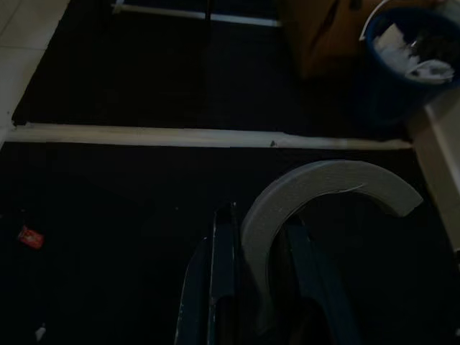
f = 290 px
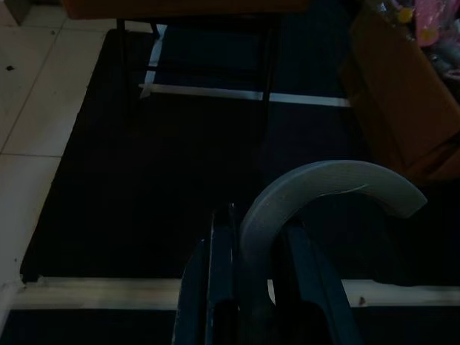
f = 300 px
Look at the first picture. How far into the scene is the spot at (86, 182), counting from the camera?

about 77.6 cm

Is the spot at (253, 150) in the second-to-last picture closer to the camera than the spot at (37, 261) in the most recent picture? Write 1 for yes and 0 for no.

0

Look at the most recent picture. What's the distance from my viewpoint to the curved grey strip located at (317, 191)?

about 7.9 cm

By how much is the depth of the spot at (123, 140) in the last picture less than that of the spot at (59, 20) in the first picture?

23.6 cm

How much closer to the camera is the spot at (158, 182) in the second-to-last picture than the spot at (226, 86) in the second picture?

19.0 cm

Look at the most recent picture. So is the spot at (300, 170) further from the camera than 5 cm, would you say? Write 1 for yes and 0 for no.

1

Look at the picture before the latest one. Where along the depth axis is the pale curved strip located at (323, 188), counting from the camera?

about 7.9 cm

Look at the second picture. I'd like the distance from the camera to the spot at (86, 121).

about 87.4 cm

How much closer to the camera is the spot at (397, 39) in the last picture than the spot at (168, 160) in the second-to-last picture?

14.5 cm

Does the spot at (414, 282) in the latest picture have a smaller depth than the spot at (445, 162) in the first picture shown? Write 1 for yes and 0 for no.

1

